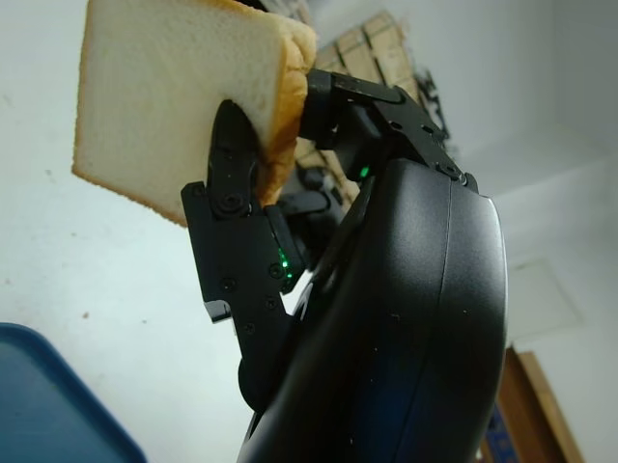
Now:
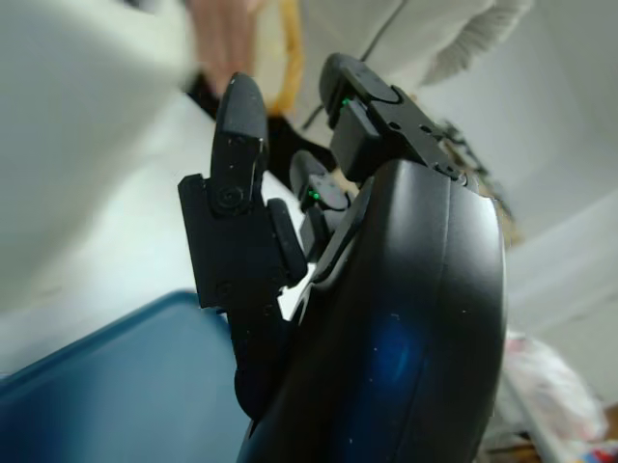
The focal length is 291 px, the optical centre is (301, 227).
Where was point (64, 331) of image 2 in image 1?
out of view
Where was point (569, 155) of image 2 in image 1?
[525, 135]
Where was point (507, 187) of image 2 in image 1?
[462, 154]
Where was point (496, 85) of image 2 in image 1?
[484, 45]
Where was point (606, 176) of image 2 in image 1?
[550, 162]
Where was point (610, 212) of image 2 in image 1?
[541, 197]
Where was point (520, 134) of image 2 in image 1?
[490, 104]
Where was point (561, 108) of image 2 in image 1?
[535, 86]
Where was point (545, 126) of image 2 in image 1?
[514, 101]
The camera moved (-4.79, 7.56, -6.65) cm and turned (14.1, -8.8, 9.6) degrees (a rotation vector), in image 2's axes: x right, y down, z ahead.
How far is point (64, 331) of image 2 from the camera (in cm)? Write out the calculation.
In image 1: out of view, so can't triangulate
Depth by eye ~ 15.9 cm
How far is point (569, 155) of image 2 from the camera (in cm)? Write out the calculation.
In image 1: (525, 135)
Lens distortion: small
Corrected for the turn = (525, 135) rotated by (-14.1, 8.8, -9.6) degrees = (572, 160)
Parallax in y = 160 - 155 = 5 px, too small to triangulate
Depth by eye ~ 351.7 cm
